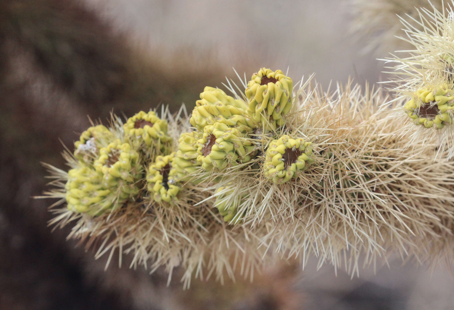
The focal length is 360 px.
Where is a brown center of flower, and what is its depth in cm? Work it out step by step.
Pixel: (165, 175)
Edge pixels: (165, 190), (166, 164)
Apparent span = sqrt((166 - 165)^2 + (190 - 164)^2) = 26 px
Real span: about 1.2 cm
Depth = focal length * real span / apparent span = 360 * 1.2 / 26 = 16.6 cm
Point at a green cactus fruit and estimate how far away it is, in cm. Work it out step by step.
Pixel: (220, 111)
Edge pixels: (195, 105), (256, 123)
Apparent span = sqrt((256 - 195)^2 + (123 - 105)^2) = 64 px
Real span: about 2.4 cm
Depth = focal length * real span / apparent span = 360 * 2.4 / 64 = 13.5 cm
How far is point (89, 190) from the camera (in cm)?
17.1
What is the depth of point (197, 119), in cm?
13.5
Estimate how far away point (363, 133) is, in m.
0.157
